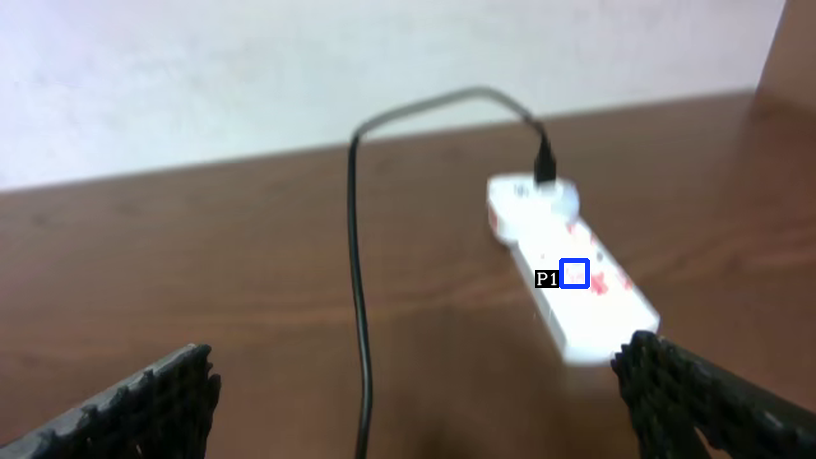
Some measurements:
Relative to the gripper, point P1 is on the right.
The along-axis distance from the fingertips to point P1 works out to 0.183 m.
